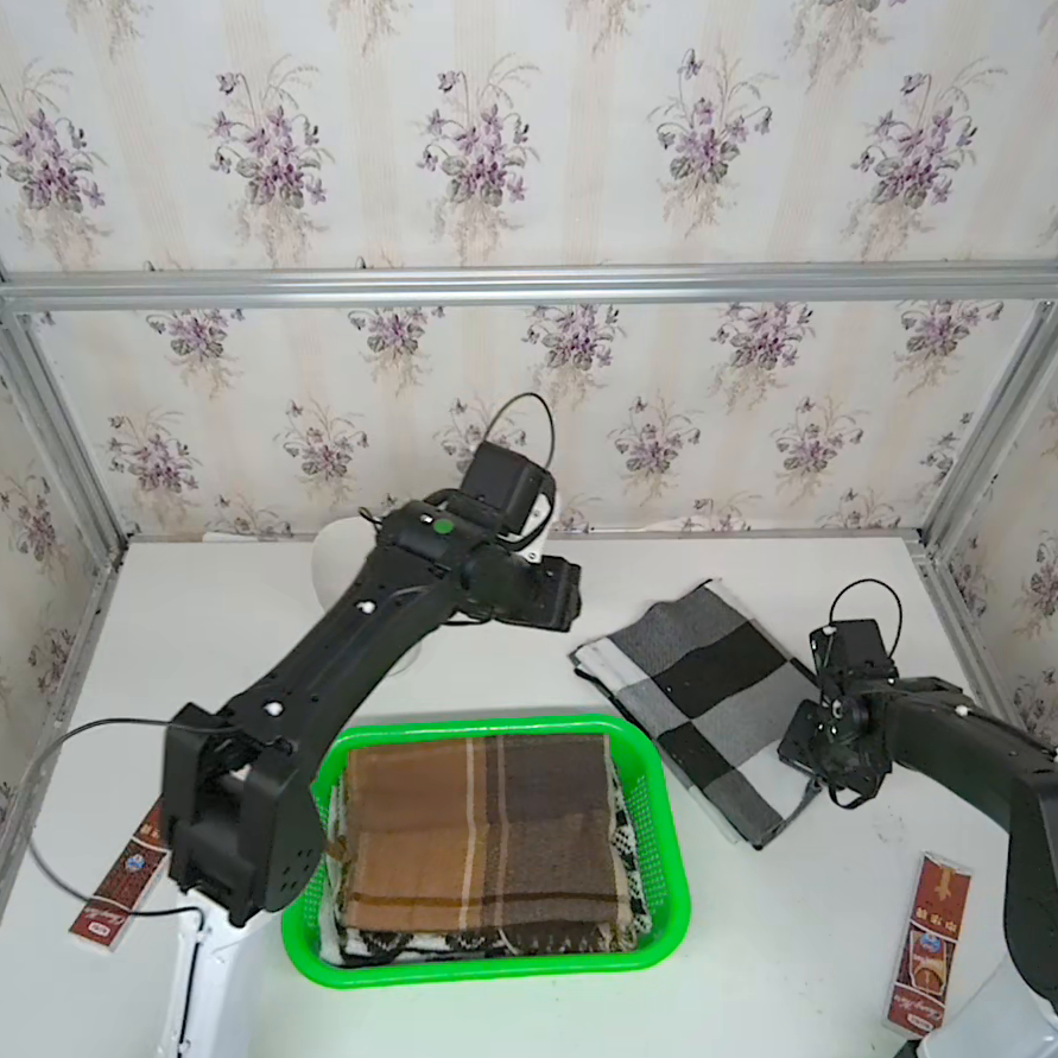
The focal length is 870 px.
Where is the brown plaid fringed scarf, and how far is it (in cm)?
(519, 841), 84.1 cm
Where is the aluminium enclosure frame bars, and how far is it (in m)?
(11, 292), 0.955 m
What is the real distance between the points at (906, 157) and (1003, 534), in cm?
50.2
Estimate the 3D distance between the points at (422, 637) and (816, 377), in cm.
72.8
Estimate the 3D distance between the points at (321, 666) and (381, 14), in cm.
63.4
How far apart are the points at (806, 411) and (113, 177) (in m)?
0.858
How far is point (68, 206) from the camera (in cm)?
90.9
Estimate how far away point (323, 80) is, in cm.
83.7
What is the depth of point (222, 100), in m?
0.841
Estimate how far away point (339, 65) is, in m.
0.825
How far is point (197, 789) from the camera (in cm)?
53.9
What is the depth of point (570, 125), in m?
0.875
